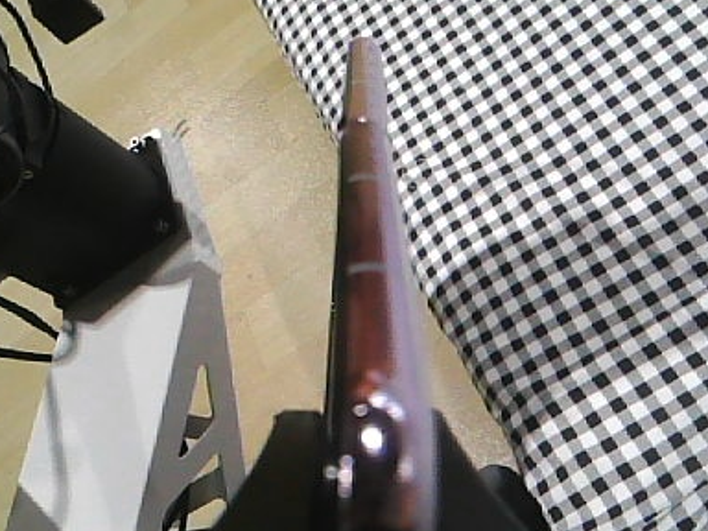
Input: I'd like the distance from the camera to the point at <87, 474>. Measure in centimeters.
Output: Approximately 55.9 cm.
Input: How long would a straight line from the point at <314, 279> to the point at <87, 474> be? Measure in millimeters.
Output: Roughly 949 mm.
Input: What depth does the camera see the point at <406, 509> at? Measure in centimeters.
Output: 9.0 cm, roughly.
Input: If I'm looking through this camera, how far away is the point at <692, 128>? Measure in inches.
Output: I'd say 27.6 in.
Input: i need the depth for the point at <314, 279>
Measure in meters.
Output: Depth: 1.498 m.
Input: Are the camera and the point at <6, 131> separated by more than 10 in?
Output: Yep
